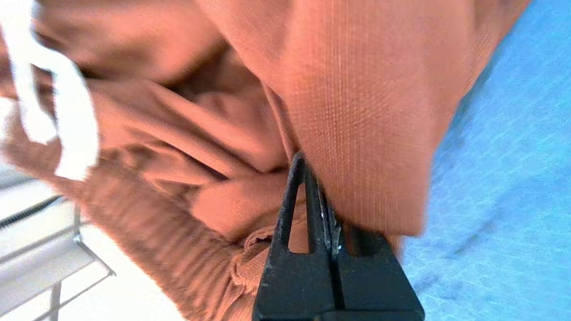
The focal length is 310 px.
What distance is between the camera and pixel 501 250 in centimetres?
13.9

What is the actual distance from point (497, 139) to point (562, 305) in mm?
77

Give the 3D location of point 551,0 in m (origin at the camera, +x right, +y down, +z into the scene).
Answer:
(0.092, -0.055, 0.103)

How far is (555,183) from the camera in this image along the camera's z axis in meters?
0.123

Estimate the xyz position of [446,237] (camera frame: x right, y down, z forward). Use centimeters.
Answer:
(7.9, 3.8, 14.9)

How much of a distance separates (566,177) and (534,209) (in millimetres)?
18

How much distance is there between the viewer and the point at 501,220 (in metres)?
0.136

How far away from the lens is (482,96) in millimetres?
124

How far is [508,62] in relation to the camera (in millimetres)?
116

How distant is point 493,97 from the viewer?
123 mm

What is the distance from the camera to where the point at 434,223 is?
0.149 meters

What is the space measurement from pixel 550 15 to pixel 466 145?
5.5 centimetres

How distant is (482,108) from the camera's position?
0.126 m

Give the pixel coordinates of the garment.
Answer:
[359, 103]
